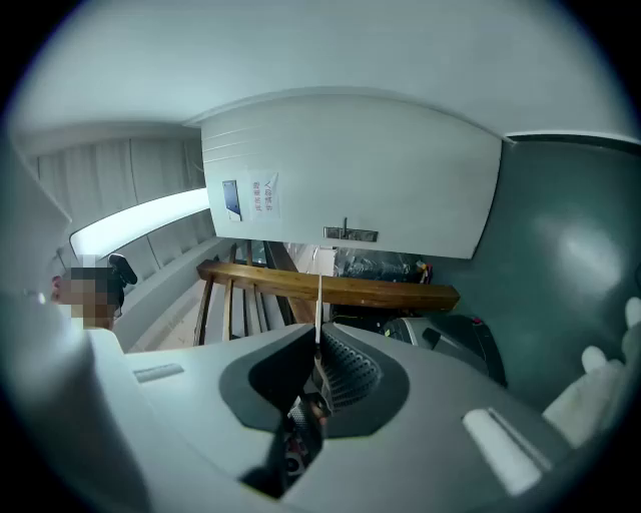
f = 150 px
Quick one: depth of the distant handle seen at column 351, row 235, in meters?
0.934 meters
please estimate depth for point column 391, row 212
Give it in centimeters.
82.9 centimeters
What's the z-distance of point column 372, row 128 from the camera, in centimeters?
63.1 centimeters
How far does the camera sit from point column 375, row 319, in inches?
63.6 inches
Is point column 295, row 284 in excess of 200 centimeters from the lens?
No
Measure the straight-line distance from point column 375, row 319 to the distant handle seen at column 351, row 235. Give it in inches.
46.6 inches
